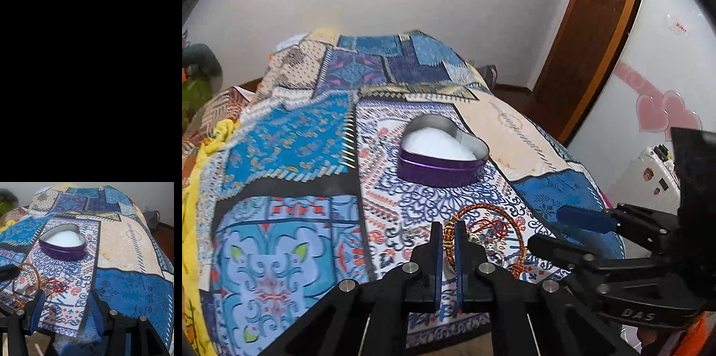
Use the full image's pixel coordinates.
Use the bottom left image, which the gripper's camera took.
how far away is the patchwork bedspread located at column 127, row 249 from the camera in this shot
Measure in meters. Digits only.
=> 0.242
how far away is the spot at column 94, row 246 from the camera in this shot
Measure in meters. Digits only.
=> 0.244
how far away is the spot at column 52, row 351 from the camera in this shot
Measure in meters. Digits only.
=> 0.084
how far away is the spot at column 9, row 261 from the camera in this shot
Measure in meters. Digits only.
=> 0.204
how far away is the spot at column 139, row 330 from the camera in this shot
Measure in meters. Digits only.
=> 0.061
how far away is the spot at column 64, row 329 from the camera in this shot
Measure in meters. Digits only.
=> 0.106
